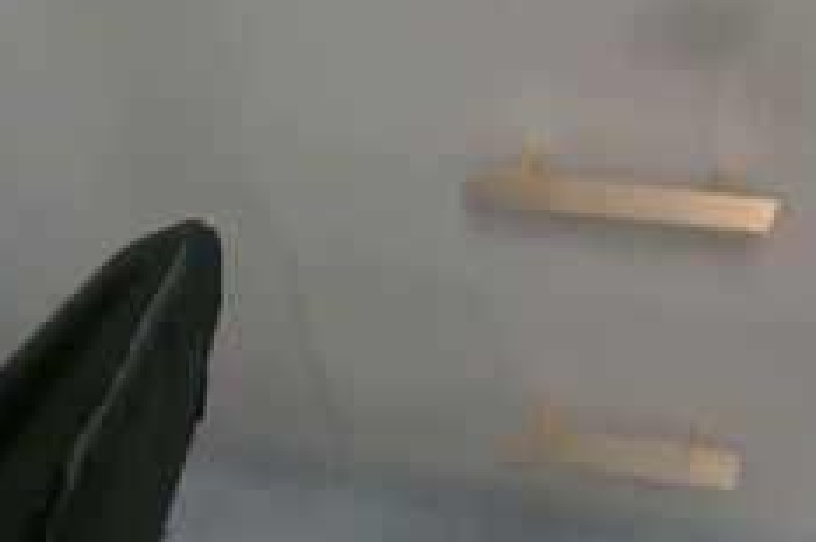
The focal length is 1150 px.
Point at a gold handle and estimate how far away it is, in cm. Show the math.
Pixel: (691, 459)
Endpoints: (527, 436), (736, 460)
Span in the image = √((736 − 527)² + (460 − 436)²) = 210 px
Physical span ≈ 13.3 cm
Depth = focal length × physical span / span in the image = 1150 × 13.3 / 210 = 72.8 cm
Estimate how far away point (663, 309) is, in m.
0.64
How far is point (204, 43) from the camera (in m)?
0.56
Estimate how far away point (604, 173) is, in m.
0.57
